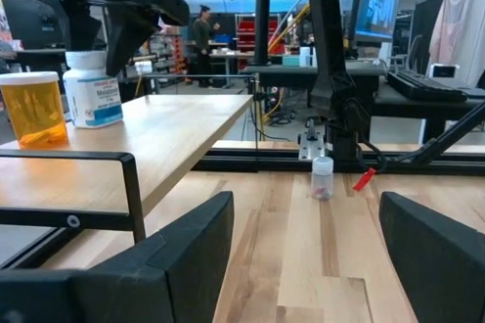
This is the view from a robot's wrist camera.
### side-to-side offset of the white cap at x=21, y=78 from fingertips
23.3 centimeters to the left

### How far away from the fingertips is the white bottle at x=93, y=92?
33.6 centimeters

### Tell me the distance from the camera to the white cap at x=21, y=78.
26.9 centimeters

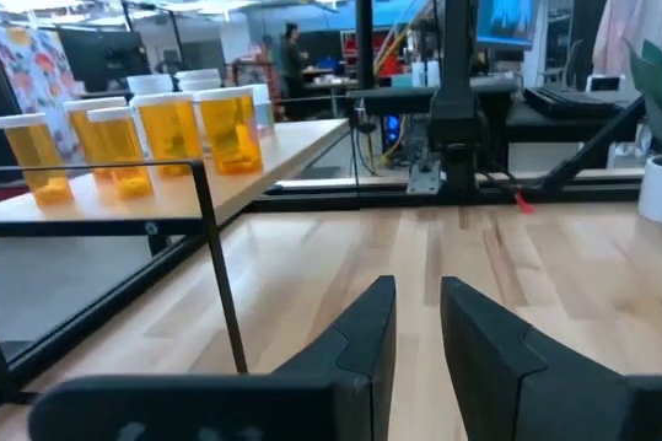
### side-to-side offset of the bottle at x=26, y=129 from fingertips
25.9 centimeters to the left

### Tell me the distance from the camera to the bottle at x=26, y=129.
27.3 centimeters

